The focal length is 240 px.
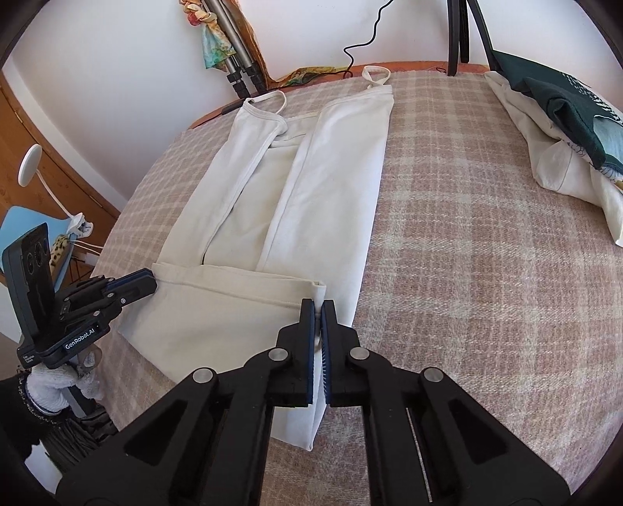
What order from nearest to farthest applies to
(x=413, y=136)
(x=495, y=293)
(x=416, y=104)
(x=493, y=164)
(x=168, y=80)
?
1. (x=495, y=293)
2. (x=493, y=164)
3. (x=413, y=136)
4. (x=416, y=104)
5. (x=168, y=80)

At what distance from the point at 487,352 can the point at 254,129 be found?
0.312 meters

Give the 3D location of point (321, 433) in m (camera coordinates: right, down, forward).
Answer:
(0.004, 0.101, 0.101)

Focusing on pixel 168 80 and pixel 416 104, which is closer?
pixel 416 104

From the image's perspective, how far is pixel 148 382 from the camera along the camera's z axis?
15.3cm

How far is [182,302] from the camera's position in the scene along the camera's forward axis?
16.7 centimetres

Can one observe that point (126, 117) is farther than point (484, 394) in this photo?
Yes

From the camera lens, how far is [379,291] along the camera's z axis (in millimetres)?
133

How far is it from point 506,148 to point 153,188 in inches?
20.79

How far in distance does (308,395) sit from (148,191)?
48.6 cm

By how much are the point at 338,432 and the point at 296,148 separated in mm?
237

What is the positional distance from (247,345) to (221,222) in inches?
4.73

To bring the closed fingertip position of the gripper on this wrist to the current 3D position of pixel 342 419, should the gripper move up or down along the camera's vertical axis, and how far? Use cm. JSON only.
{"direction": "down", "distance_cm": 5.5}

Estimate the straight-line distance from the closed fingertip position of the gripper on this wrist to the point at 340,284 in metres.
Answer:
0.021

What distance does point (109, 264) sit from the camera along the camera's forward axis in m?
0.312

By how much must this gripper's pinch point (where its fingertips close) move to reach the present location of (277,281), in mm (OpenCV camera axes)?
(-22, -15, 12)

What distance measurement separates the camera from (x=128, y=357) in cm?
17.7

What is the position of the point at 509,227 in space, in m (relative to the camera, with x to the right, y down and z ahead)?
(0.126, -0.012, 0.116)

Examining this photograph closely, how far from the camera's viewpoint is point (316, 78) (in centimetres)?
35.6

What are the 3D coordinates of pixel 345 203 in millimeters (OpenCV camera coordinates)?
(22, -28, 161)

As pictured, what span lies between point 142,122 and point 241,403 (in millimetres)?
952

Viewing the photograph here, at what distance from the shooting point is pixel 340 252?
0.145 meters

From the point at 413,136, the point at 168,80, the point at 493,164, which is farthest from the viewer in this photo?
the point at 168,80

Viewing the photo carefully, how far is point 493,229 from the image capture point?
0.120m

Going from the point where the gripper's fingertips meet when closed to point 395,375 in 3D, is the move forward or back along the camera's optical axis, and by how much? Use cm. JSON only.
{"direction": "back", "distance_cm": 6.4}

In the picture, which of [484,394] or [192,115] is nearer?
[484,394]

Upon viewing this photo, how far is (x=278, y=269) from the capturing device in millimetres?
155
